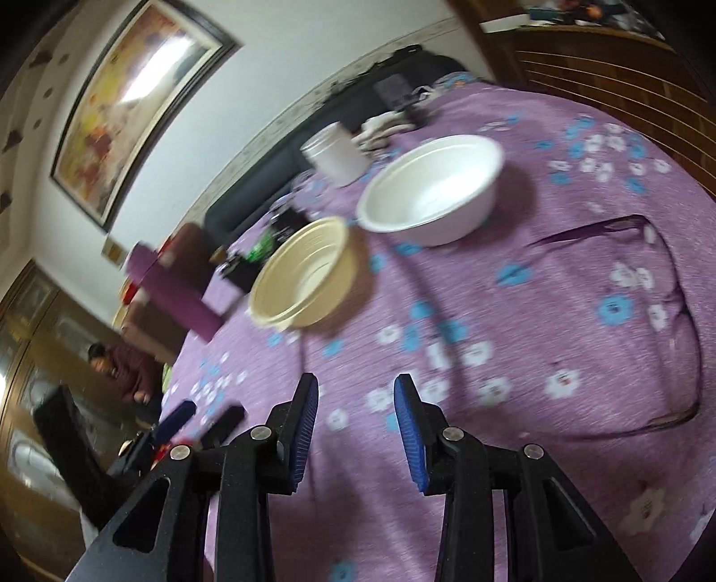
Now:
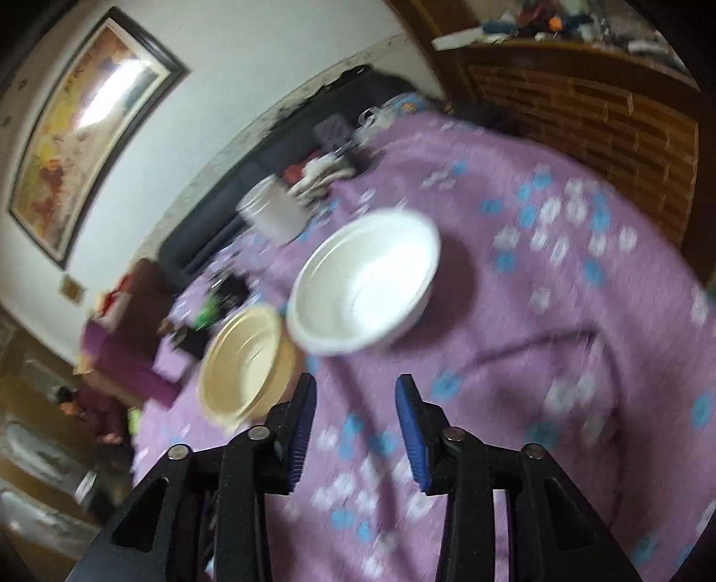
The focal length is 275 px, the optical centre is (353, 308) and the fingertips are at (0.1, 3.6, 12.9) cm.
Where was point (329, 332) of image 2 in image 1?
[398, 222]
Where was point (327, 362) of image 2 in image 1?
[393, 260]
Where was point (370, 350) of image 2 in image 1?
[438, 248]
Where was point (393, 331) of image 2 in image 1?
[460, 219]
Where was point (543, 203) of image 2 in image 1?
[588, 140]
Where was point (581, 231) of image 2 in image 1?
[622, 159]
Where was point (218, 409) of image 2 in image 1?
[268, 316]
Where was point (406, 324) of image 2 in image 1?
[472, 223]
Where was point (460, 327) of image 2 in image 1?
[523, 225]
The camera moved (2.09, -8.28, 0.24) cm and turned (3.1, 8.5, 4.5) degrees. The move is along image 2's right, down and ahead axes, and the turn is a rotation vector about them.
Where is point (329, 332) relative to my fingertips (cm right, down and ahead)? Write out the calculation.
Match in image 1: (398, 222)
Lens distortion: small
Without the rotation = (398, 222) rotated by (-3.1, -8.5, -4.5) degrees = (350, 237)
Parallax in y = 237 - 332 = -95 px
Pixels from centre = 237 - 308 = -71 px
Depth = (focal length * move down - pixels from centre * move ahead) / parallax = (275 * (-8.28) - (-71) * 0.24) / (-95) = (-2277 - (-17.04)) / (-95) = -2259.96 / (-95) = 23.8 cm
Right of the camera = (x - centre x) * depth / focal length = (329 - 353) * 23.8 / 275 = -2.1 cm
Down from the camera = (y - centre y) * depth / focal length = (332 - 308) * 23.8 / 275 = 2.1 cm
From the fingertips = (right, down, depth) - fingertips = (-2.1, 2.1, 23.8) - (0.1, 3.6, 12.9) = (-2.2, -1.5, 10.9) cm
Is that point where the fingertips would close? no
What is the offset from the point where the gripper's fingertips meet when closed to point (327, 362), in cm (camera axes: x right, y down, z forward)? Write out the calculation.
Match in image 1: (393, 260)
Lens distortion: small
Without the rotation = (393, 260) rotated by (-3.1, -8.5, -4.5) degrees = (349, 274)
Parallax in y = 274 - 362 = -88 px
Pixels from centre = 274 - 308 = -34 px
Depth = (focal length * move down - pixels from centre * move ahead) / parallax = (275 * (-8.28) - (-34) * 0.24) / (-88) = (-2277 - (-8.16)) / (-88) = -2268.84 / (-88) = 25.8 cm
Right of the camera = (x - centre x) * depth / focal length = (327 - 353) * 25.8 / 275 = -2.4 cm
Down from the camera = (y - centre y) * depth / focal length = (362 - 308) * 25.8 / 275 = 5.1 cm
From the fingertips = (right, down, depth) - fingertips = (-2.4, 5.1, 25.8) - (0.1, 3.6, 12.9) = (-2.5, 1.5, 12.9) cm
Is that point where the fingertips would close? no
